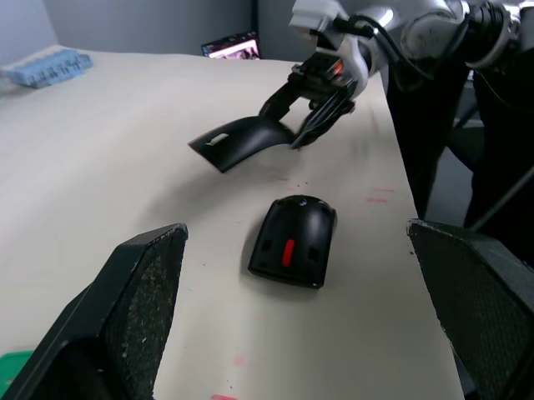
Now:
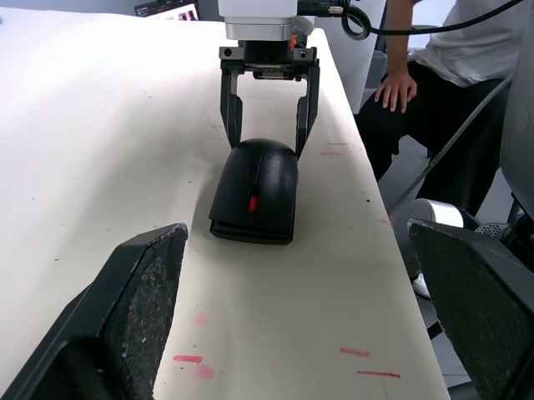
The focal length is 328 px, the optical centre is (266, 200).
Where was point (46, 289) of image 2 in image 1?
hidden
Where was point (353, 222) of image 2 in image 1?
[393, 275]
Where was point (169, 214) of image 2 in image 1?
[218, 254]
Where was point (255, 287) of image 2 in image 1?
[291, 335]
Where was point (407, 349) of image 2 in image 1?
out of view
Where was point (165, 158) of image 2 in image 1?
[218, 198]
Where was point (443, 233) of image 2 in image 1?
on the gripper
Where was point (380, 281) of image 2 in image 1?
[416, 340]
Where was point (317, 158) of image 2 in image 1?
[361, 205]
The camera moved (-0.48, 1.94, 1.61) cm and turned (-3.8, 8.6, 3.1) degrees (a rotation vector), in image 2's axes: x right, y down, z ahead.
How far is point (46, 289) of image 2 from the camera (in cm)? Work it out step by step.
Match in image 1: hidden, so can't triangulate
Depth by eye ≈ 19.4 cm
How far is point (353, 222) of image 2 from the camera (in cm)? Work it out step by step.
Match in image 1: (393, 275)
Lens distortion: small
Without the rotation = (393, 275) rotated by (3.8, -8.6, -3.1) degrees = (341, 244)
Parallax in y = 244 − 222 = 22 px
Pixels from centre = 244 − 200 = 44 px
Depth = (focal length × move down − pixels from centre × move ahead) ÷ parallax = (328 × 1.94 − 44 × 1.61) ÷ 22 = (636.32 − 70.84) ÷ 22 = 565.48 ÷ 22 = 25.7 cm
